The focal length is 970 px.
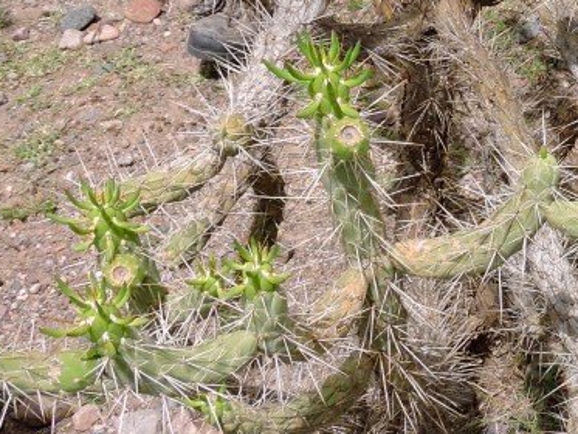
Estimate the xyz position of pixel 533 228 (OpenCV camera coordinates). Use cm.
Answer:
(37, 2, 148)

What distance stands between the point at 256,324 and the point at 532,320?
47.7 inches

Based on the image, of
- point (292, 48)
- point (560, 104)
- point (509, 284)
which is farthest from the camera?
point (560, 104)

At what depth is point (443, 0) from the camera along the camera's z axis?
2.09 m

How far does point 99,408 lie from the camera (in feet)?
9.03

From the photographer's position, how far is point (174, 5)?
169 inches

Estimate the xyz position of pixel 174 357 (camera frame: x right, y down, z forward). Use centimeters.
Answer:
(-16, 19, 132)

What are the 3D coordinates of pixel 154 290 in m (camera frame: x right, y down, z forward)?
(-0.22, 0.12, 1.56)

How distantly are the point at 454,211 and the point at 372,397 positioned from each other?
66 cm

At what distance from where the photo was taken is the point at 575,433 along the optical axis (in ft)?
7.01

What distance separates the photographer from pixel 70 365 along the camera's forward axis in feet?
4.20

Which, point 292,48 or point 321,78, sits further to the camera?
point 292,48

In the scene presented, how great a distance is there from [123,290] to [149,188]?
0.68m

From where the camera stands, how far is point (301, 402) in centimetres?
163

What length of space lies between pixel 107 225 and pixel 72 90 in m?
2.70

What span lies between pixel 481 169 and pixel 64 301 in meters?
1.49

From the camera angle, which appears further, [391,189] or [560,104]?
[560,104]

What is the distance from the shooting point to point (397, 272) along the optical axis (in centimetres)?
158

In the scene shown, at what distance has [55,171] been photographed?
11.6 feet

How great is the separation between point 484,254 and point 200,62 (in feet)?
8.56

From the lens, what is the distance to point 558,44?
2420mm

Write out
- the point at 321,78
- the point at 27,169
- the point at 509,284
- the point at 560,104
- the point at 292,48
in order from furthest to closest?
the point at 27,169 → the point at 560,104 → the point at 509,284 → the point at 292,48 → the point at 321,78

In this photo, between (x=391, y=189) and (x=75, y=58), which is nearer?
(x=391, y=189)
